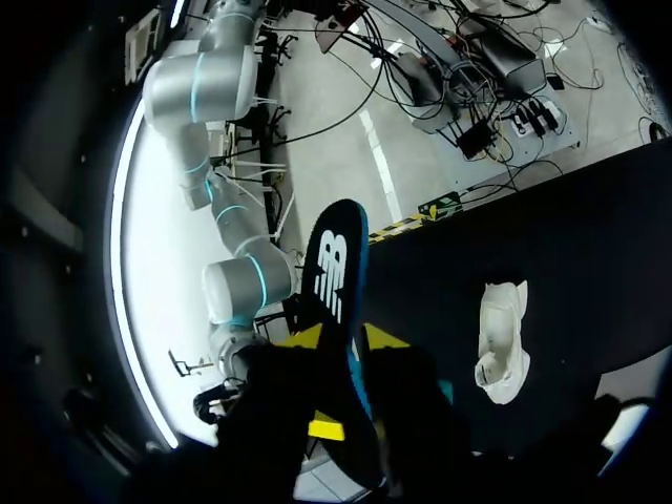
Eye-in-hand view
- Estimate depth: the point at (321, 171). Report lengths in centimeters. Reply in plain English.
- In this image, the depth of the point at (321, 171) is roughly 218.0 centimeters.
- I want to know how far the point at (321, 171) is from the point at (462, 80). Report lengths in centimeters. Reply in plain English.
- The estimated distance from the point at (462, 80) to the point at (321, 171) is 166.2 centimeters.
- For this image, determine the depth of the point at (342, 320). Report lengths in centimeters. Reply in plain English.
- From the viewpoint of this photo, the point at (342, 320) is 12.5 centimeters away.
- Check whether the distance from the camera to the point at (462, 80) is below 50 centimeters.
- no
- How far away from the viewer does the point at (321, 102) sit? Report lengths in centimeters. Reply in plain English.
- In camera coordinates, the point at (321, 102) has a depth of 202.0 centimeters.
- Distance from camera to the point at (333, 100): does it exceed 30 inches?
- yes
